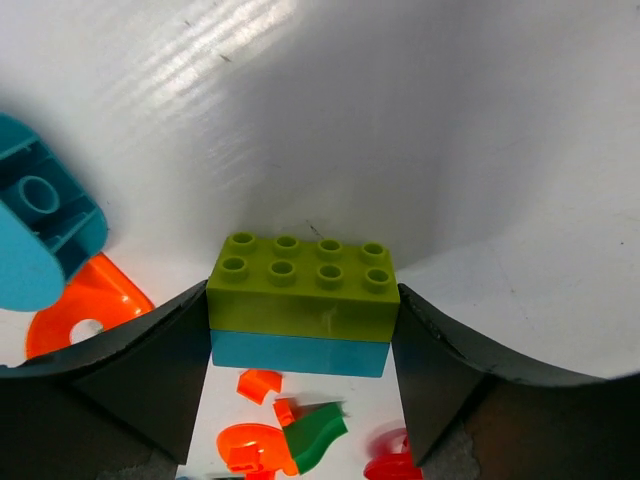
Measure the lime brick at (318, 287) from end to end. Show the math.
True size ≈ 6.3 cm
Endpoints: (209, 279), (398, 293)
Size in pixels = √((398 - 209)² + (293 - 279)²) = 190 px
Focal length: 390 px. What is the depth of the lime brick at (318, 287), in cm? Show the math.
Distance from the camera = focal length × true size / size in pixels = 390 × 6.3 / 190 = 12.9 cm
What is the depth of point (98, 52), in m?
0.118
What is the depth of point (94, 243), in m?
0.150
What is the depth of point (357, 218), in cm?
14.7
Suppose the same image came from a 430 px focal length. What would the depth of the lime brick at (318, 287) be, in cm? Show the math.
Distance from the camera = focal length × true size / size in pixels = 430 × 6.3 / 190 = 14.3 cm
